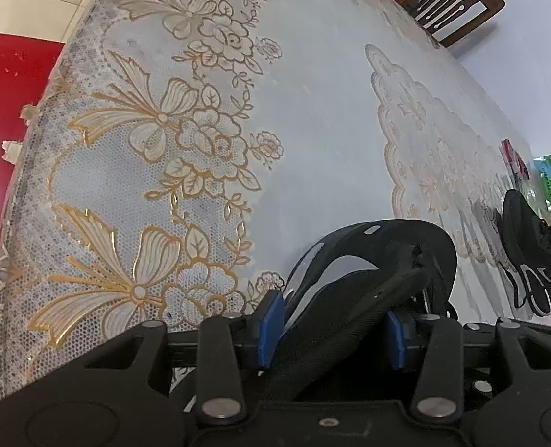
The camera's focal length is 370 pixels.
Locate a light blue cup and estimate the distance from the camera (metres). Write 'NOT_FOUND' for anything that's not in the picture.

NOT_FOUND

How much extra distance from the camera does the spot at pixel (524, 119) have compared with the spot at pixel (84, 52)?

0.923 m

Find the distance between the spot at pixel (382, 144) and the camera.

0.397 m

